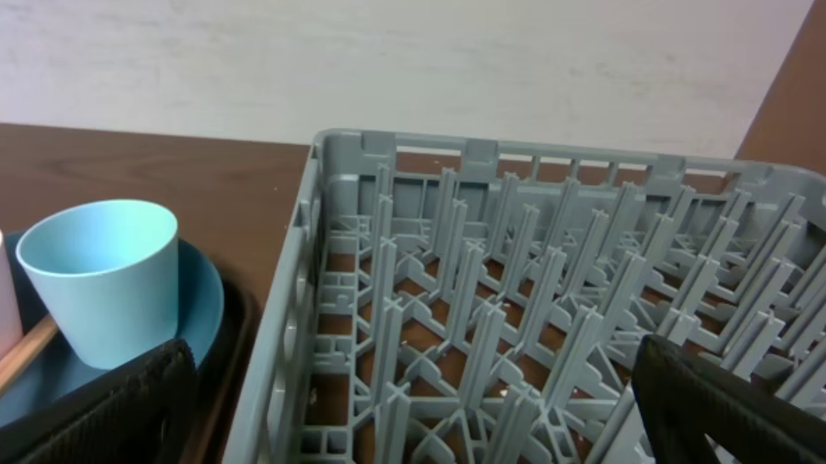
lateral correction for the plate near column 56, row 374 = left
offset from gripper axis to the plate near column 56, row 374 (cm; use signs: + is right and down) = [-20.6, 12.6]
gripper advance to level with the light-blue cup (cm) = 16.9
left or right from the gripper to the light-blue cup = left
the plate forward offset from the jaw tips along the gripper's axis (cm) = 12.7
